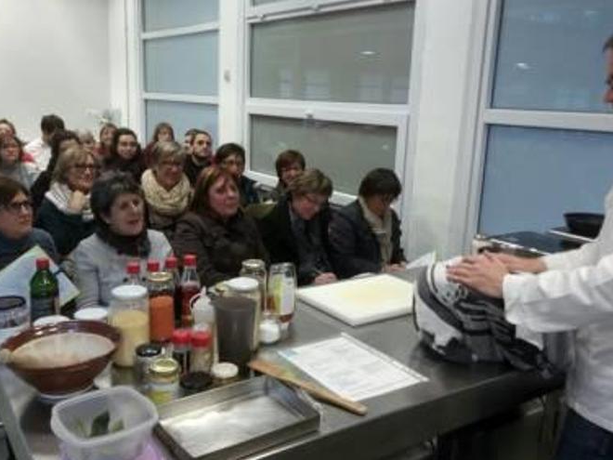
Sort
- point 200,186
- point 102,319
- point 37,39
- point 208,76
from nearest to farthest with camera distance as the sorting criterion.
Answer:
point 102,319
point 200,186
point 208,76
point 37,39

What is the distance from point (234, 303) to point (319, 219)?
1.66 metres

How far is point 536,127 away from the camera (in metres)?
2.55

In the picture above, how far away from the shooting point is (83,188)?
297 cm

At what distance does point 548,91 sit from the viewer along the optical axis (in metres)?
2.49

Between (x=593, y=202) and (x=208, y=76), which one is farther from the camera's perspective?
(x=208, y=76)

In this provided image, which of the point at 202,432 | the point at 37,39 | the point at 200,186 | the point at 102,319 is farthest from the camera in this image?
the point at 37,39

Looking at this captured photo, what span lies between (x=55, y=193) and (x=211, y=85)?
2.40 m

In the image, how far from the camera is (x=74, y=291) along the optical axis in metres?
1.57

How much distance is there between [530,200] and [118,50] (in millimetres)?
5203

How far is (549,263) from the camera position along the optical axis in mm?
1377

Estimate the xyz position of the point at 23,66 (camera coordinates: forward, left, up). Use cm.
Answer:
(613, 313, 181)

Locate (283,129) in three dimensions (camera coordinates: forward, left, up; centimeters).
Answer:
(409, 17, 73)

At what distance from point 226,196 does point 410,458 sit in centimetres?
126

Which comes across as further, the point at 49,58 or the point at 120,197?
the point at 49,58

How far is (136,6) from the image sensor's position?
576 cm

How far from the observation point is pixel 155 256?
2017mm

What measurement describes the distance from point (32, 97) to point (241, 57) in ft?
10.6

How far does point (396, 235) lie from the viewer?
297 cm

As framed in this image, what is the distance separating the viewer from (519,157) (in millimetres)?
2643

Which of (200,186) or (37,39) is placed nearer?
(200,186)

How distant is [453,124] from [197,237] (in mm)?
1391

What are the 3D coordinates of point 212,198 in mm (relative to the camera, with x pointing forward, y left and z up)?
(2306, 390, 131)
